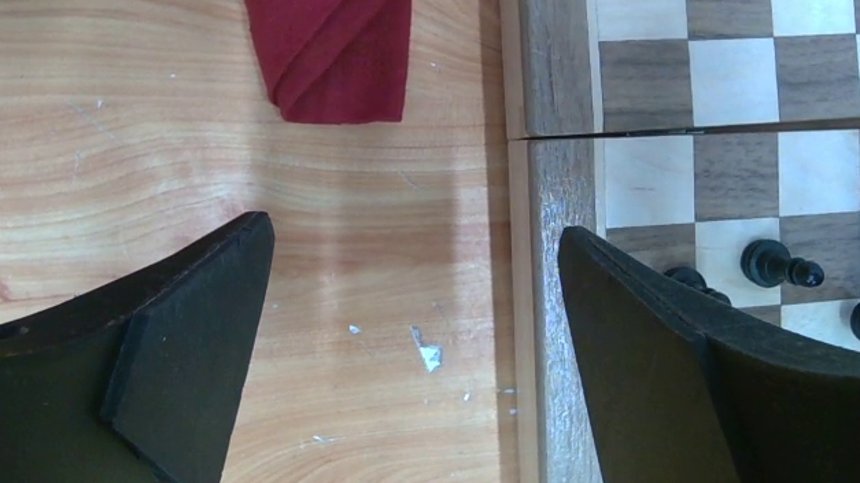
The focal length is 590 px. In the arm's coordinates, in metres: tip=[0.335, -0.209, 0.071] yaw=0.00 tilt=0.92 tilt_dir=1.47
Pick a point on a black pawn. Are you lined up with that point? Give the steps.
Black pawn: pixel (771, 268)
Where the gripper would land if lowered vertically: (393, 220)
Gap right in the image ≈ 0.119 m
Gap up in the image ≈ -0.013 m
Image right, in the arm's axes = (cos(yaw), sin(yaw)) = (cos(0.00), sin(0.00)) = (1.000, 0.000)
Image up, in the arm's axes = (-sin(yaw), cos(yaw)) = (0.000, 1.000)
Move = gap right · image right + gap up · image up = 0.119 · (1.000, 0.000) + (-0.013) · (0.000, 1.000) = (0.119, -0.013) m
Target = tip + move = (0.335, -0.209) + (0.119, -0.013) = (0.454, -0.222) m
Length of the move = √(0.119² + (-0.013)²) = 0.120 m
Lined up (within 0.02 m)? 0.120 ≥ 0.02, so no
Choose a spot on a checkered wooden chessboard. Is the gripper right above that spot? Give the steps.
Checkered wooden chessboard: pixel (767, 24)
Where the gripper would land if lowered vertically: (393, 220)
Gap right in the image ≈ 0.121 m
Gap up in the image ≈ 0.067 m
Image right, in the arm's axes = (cos(yaw), sin(yaw)) = (cos(0.00), sin(0.00)) = (1.000, 0.000)
Image up, in the arm's axes = (-sin(yaw), cos(yaw)) = (0.000, 1.000)
Move = gap right · image right + gap up · image up = 0.121 · (1.000, 0.000) + 0.067 · (0.000, 1.000) = (0.121, 0.067) m
Target = tip + move = (0.335, -0.209) + (0.121, 0.067) = (0.456, -0.142) m
Length of the move = √(0.121² + 0.067²) = 0.138 m
Lined up (within 0.02 m)? 0.138 ≥ 0.02, so no
